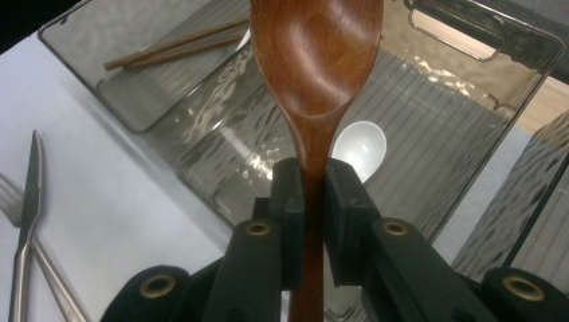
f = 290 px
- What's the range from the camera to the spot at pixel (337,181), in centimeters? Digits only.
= 8.3
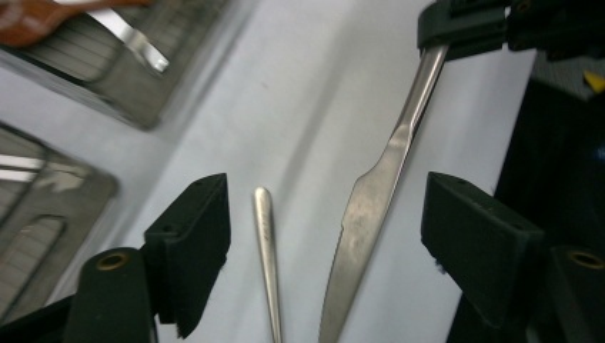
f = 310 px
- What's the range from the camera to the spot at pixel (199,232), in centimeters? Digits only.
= 7.6
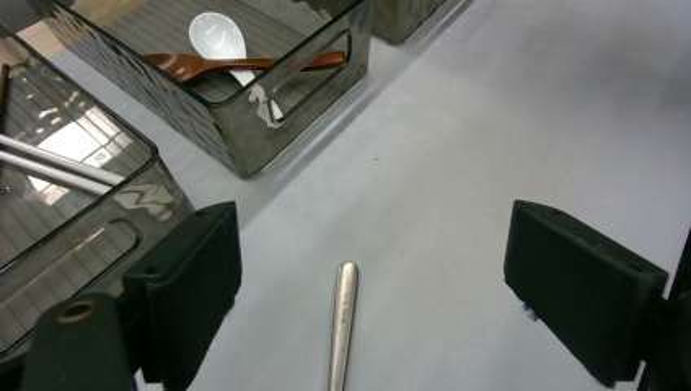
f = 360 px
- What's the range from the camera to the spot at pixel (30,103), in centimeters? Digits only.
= 28.9
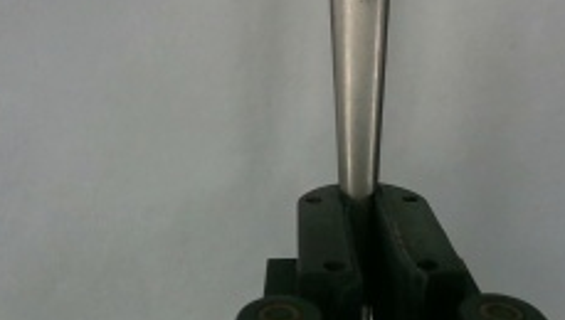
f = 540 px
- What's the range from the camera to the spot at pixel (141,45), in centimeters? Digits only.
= 12.9
